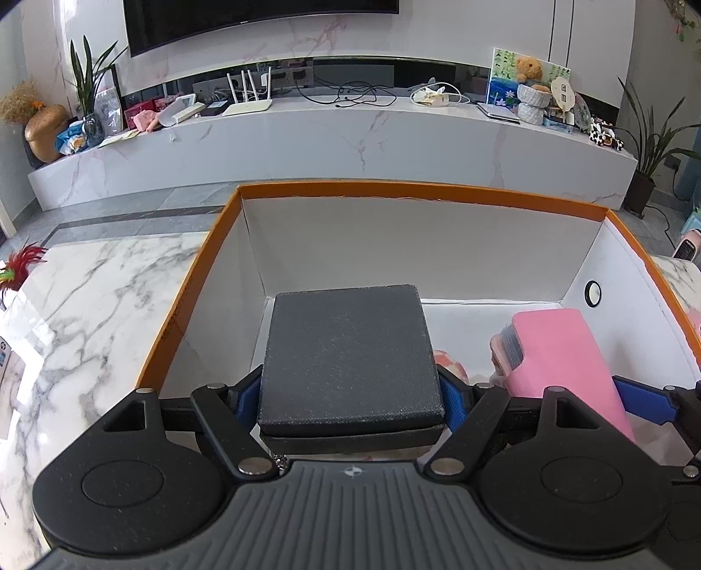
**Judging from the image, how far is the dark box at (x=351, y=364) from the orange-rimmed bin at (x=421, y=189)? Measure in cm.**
Approximately 13.4 centimeters.

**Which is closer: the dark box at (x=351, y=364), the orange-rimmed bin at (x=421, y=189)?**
The dark box is closest.

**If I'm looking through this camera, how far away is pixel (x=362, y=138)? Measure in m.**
The camera is 1.152 meters from pixel (x=362, y=138).

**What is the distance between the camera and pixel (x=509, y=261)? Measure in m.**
Around 0.243 meters.

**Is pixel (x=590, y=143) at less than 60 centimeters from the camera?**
No.

